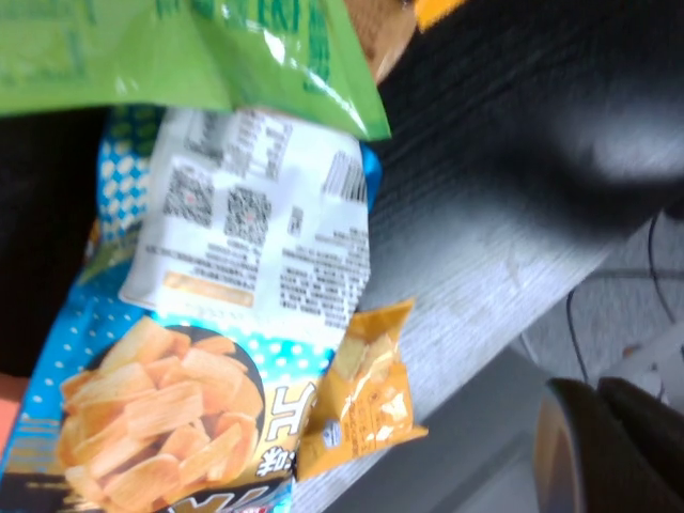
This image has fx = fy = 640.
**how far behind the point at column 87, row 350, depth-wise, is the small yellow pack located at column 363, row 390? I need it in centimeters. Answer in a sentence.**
Subtracting the depth of the point at column 87, row 350 from that of the small yellow pack located at column 363, row 390 gives 8.1 cm.

